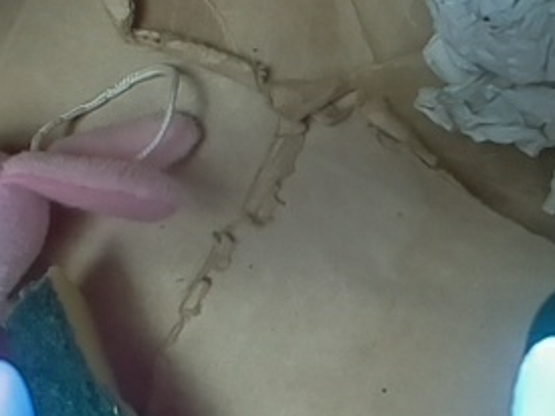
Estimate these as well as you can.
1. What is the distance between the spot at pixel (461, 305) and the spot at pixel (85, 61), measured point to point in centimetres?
9.4 centimeters
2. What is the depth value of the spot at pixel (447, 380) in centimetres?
14.4 centimeters
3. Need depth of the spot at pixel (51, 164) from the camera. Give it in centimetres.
11.6 centimeters
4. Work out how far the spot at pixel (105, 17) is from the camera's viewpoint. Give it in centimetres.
13.7 centimeters
